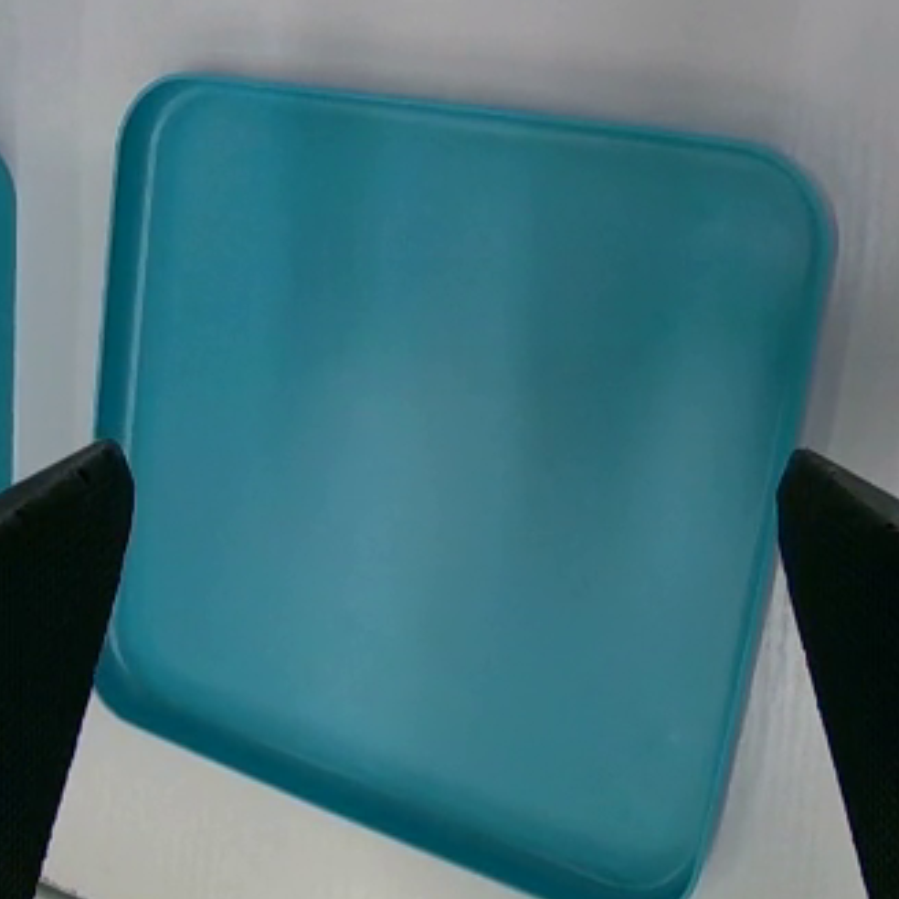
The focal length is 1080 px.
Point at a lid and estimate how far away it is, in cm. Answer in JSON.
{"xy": [456, 371], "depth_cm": 26.5}
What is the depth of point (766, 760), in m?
0.243
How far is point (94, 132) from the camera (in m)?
0.303
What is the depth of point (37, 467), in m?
0.325
